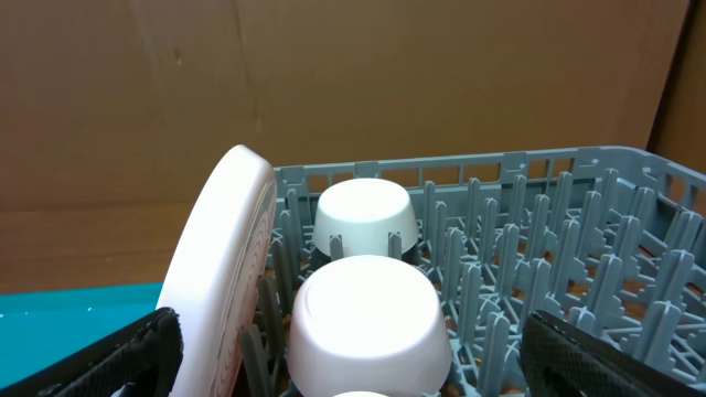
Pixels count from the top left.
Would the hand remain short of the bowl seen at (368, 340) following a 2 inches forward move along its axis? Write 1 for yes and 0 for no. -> 1
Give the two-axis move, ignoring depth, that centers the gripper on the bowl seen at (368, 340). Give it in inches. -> Adjust 0.4 inches right and 3.6 inches down.
